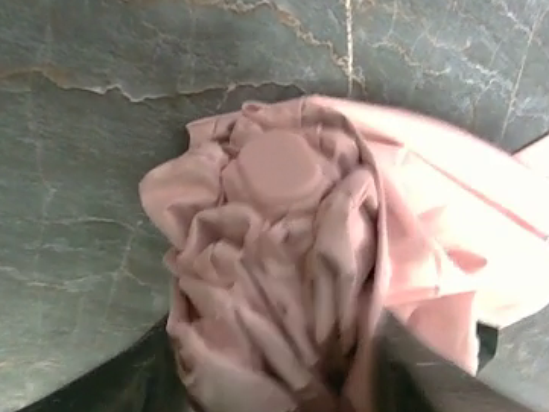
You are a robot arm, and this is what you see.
(1) From this vantage point, how far off is pixel (x=228, y=222)? Tell me briefly.
Solution: The camera is 12 cm from pixel (x=228, y=222).
(2) Which is more close to camera, pixel (x=393, y=339) or pixel (x=488, y=111)? Tell me briefly.
Solution: Pixel (x=393, y=339).
(3) Relative to the camera, is pixel (x=502, y=111) nearer than pixel (x=53, y=95)?
Solution: no
